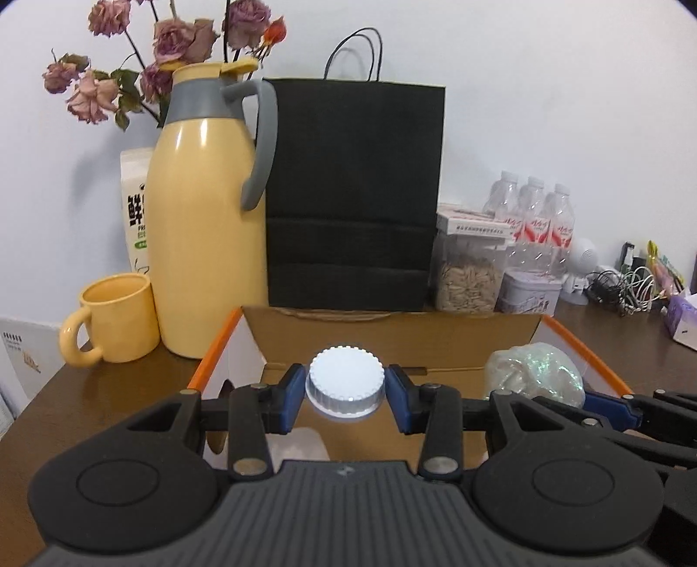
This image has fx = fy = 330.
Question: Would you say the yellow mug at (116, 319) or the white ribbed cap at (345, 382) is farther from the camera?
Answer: the yellow mug

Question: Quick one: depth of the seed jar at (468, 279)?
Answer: approximately 18.0 inches

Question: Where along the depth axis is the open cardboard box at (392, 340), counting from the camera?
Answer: approximately 12.6 inches

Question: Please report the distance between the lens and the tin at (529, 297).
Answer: approximately 18.2 inches

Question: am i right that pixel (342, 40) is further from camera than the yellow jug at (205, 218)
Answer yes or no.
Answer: yes

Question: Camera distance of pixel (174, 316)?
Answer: approximately 12.4 inches

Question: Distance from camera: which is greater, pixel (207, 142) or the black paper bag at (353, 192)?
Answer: the black paper bag at (353, 192)

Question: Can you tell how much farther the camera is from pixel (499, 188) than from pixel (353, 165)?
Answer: approximately 4.2 inches

